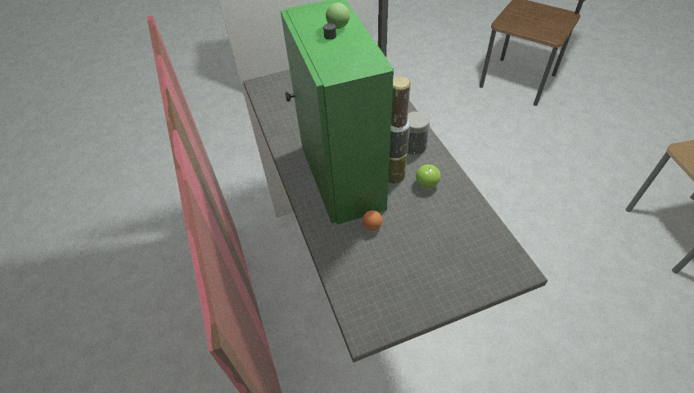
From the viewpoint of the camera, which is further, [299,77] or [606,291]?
[606,291]

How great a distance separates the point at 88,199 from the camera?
2.586m

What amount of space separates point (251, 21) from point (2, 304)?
6.060 feet

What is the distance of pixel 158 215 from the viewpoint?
8.163 feet

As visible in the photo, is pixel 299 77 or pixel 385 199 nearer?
pixel 299 77

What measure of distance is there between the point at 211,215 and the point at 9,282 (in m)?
1.655

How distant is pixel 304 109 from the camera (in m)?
1.191

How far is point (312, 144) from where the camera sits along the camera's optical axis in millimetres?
1239

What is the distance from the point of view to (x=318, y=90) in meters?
0.939

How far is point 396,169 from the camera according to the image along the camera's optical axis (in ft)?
4.398

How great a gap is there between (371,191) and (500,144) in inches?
69.56

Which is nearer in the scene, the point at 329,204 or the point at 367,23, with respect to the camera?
the point at 329,204

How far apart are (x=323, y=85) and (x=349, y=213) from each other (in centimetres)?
44.8

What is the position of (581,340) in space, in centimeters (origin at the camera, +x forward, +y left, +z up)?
(195.0, -102.2, -62.6)

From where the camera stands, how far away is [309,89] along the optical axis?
1025mm

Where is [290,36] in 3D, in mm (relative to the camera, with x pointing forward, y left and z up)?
(1093, 139, 391)

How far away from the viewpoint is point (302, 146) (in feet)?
4.876
